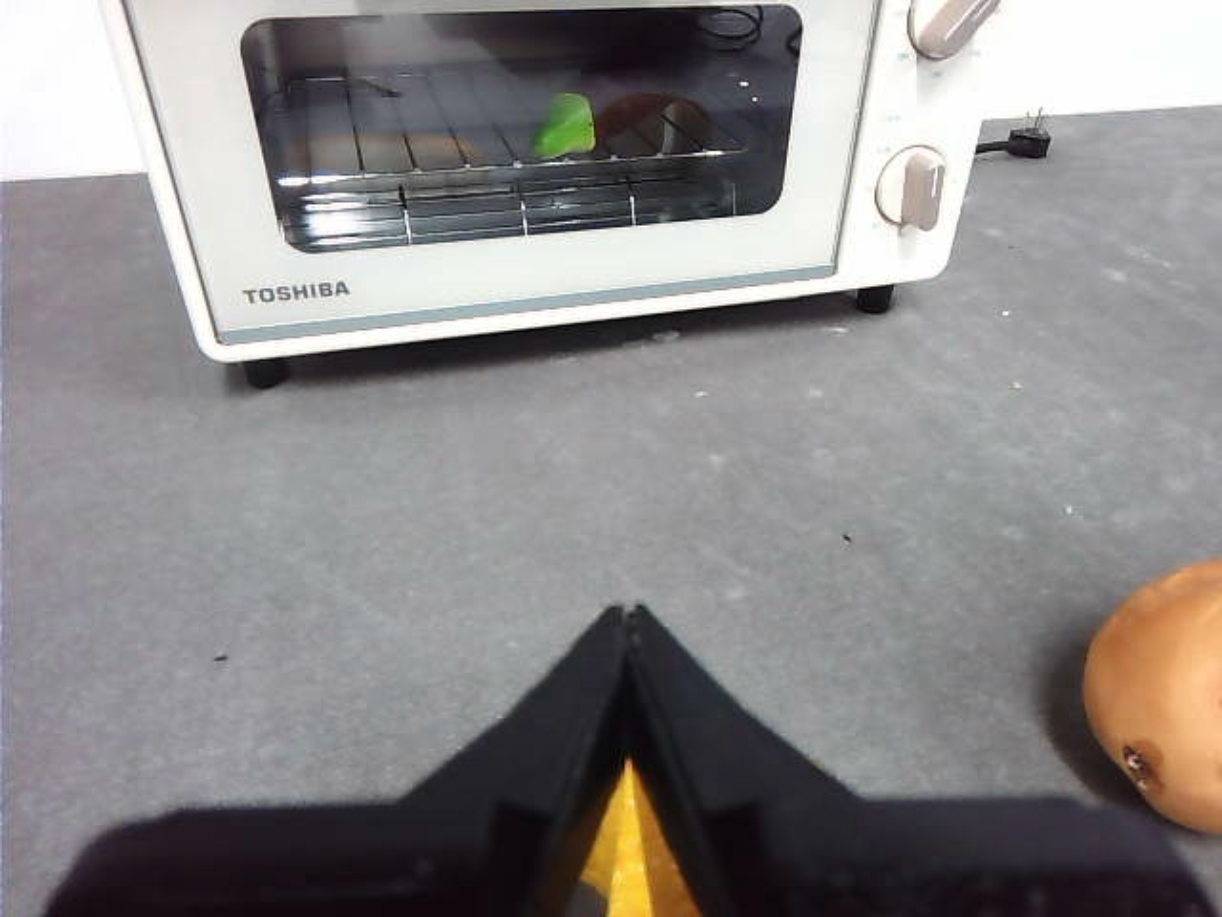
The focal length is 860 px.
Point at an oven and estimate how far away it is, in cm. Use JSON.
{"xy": [182, 211], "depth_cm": 33.4}
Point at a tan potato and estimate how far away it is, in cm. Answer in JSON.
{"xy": [1169, 692], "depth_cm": 21.4}
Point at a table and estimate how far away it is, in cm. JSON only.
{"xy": [478, 516], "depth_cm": 33.3}
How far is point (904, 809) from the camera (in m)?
0.06
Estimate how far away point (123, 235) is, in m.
0.56
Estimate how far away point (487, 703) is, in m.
0.26
